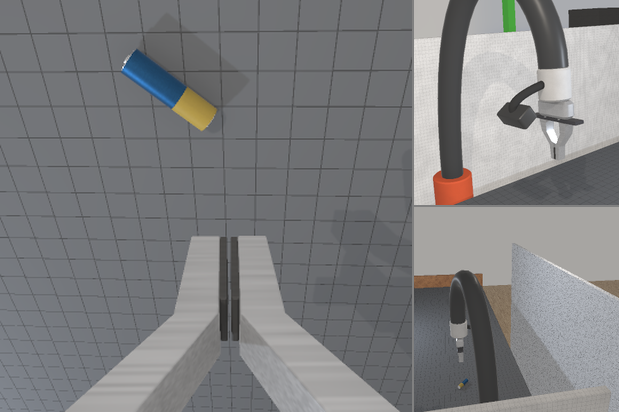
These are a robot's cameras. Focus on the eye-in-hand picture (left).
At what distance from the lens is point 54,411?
1.393 ft

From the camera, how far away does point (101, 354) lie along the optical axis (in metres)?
0.360

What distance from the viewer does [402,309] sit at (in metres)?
0.294

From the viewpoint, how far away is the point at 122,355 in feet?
1.177

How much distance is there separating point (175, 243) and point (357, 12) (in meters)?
0.174

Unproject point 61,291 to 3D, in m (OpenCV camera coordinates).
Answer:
(-0.110, 0.065, 0.318)

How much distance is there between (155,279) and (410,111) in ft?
0.659

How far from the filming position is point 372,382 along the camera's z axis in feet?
1.143

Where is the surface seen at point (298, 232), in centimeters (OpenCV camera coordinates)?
(6.0, 1.7, 26.3)

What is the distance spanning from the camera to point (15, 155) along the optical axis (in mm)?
252

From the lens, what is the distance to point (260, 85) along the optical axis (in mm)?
211

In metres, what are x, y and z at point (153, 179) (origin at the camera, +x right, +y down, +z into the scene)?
(-0.031, -0.016, 0.252)

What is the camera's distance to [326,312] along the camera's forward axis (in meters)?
0.304

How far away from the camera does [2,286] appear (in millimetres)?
322
